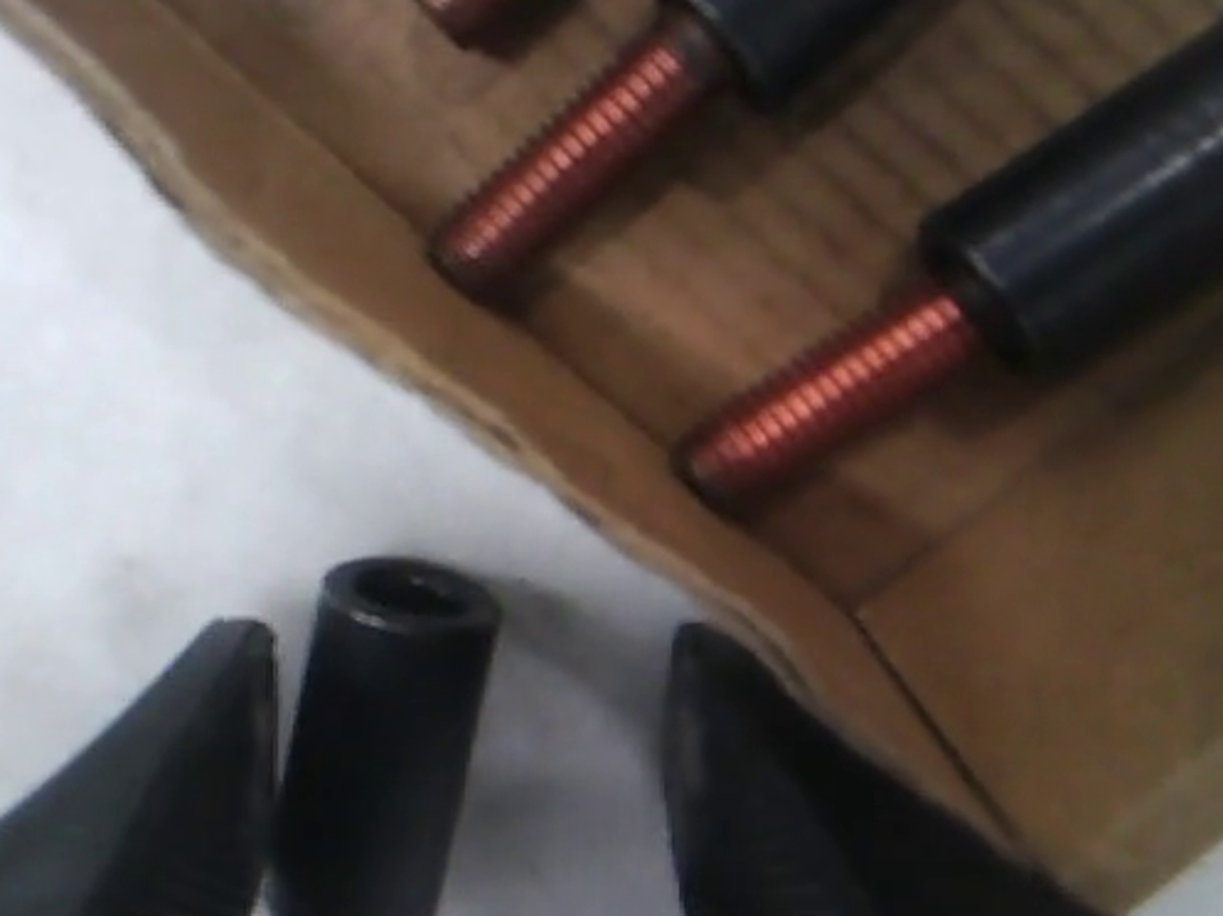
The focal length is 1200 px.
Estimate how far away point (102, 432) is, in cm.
12.7
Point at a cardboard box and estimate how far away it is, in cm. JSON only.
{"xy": [434, 390], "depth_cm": 9.0}
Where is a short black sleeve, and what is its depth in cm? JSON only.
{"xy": [377, 749], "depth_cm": 11.4}
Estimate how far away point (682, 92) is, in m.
0.106
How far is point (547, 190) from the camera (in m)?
0.111
